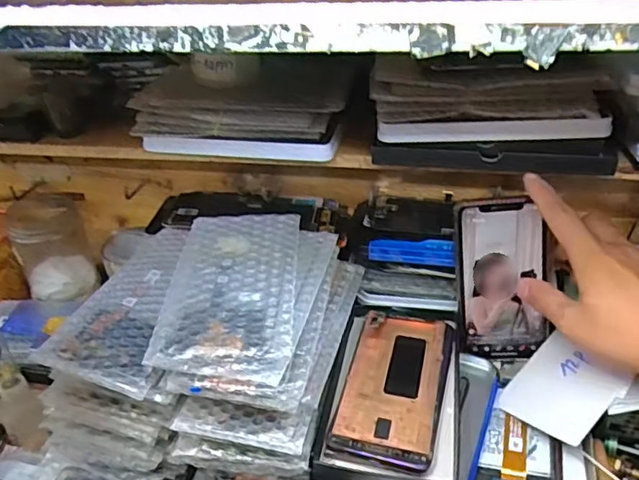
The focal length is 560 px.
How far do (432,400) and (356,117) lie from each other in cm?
24.2

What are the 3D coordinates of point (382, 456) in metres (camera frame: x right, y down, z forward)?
(0.043, 0.147, 0.379)

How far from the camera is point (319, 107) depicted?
0.473m

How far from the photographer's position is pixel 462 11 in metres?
0.227

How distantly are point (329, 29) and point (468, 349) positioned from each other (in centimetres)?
35.6

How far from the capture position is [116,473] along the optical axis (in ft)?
1.390

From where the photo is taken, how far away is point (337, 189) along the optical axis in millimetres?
572

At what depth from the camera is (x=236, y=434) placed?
369 mm

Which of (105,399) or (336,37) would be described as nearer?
(336,37)

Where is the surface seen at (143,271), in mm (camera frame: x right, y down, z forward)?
(-144, 26, 458)

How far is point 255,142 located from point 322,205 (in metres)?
0.104

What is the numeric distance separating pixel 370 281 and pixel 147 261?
0.203 m

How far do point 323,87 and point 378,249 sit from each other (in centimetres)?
17.9

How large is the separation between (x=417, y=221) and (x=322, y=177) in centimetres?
11.6

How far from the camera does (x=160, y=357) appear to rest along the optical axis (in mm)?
357

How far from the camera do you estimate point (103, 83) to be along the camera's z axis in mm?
557

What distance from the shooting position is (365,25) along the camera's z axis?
235mm

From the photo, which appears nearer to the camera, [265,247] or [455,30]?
[455,30]

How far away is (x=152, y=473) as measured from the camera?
1.421 feet

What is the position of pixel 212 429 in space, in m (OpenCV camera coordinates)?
(-0.072, 0.127, 0.374)

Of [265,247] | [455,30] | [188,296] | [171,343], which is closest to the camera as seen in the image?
[455,30]

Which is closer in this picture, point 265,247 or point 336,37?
point 336,37

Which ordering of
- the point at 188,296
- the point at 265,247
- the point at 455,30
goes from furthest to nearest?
the point at 265,247, the point at 188,296, the point at 455,30
